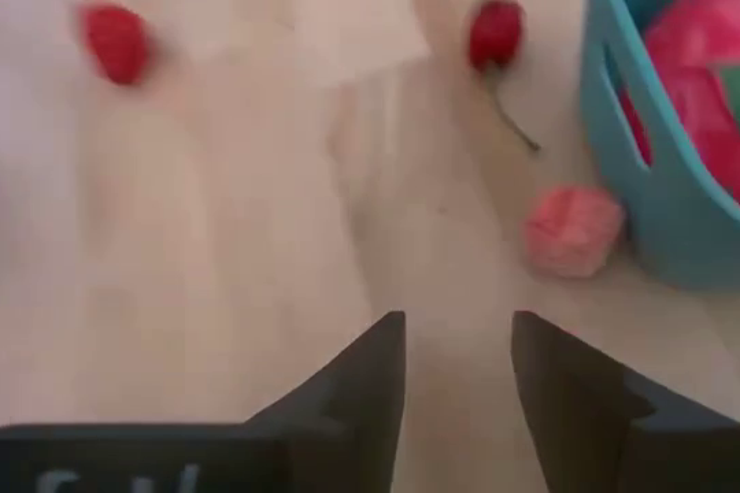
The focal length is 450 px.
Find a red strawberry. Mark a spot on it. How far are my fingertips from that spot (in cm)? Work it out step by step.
Where the fingertips would meet: at (465, 324), depth ≈ 10.9 cm
Red strawberry: at (114, 28), depth ≈ 16.7 cm
Forward = object depth − fingertip depth = 16.7 − 10.9 = 5.8 cm
Right of the fingertips ≈ -12.8 cm
Down from the fingertips ≈ -10.3 cm
Straight-line distance = √(forward² + right² + down²) = √(5.8² + (-12.8)² + (-10.3)²) = 17.4 cm
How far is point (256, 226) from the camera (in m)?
0.15
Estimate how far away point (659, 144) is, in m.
0.09
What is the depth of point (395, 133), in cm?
15.9
